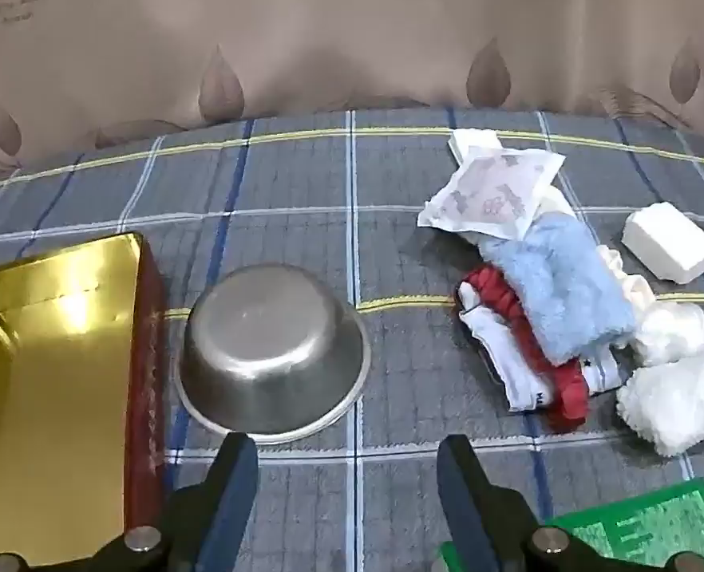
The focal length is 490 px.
Q1. does the light blue towel at [562, 289] exceed 30 inches in distance from the camera
(A) No
(B) Yes
A1. (A) No

Q2. Let me know the depth of the fluffy white cloth at [678, 405].
(A) 5 inches
(B) 9 inches
(C) 18 inches
(D) 35 inches
A2. (B) 9 inches

Q3. From the camera's viewpoint, is the printed white pouch at [494, 194] closer in than the steel bowl at [274, 357]?
(A) No
(B) Yes
A3. (A) No

Q4. Can you see whether the checked tablecloth at [354, 561] or the white foam block at [670, 242] is farther from the camera?
(A) the checked tablecloth
(B) the white foam block
A4. (B) the white foam block

Q5. dist the spot at pixel [218, 439] to the checked tablecloth at [354, 561]?
(A) 4 inches
(B) 1 inch
(C) 2 inches
(D) 3 inches
A5. (A) 4 inches

